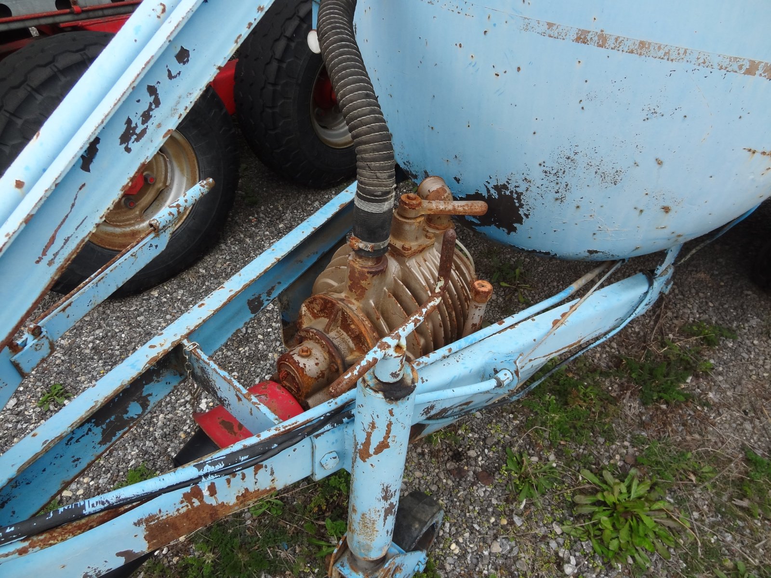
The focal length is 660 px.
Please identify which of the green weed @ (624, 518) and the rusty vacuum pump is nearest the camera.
The rusty vacuum pump
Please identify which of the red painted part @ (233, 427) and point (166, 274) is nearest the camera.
The red painted part @ (233, 427)
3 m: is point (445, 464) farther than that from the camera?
No
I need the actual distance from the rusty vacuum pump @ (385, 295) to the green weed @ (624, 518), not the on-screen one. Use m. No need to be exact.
0.8 m
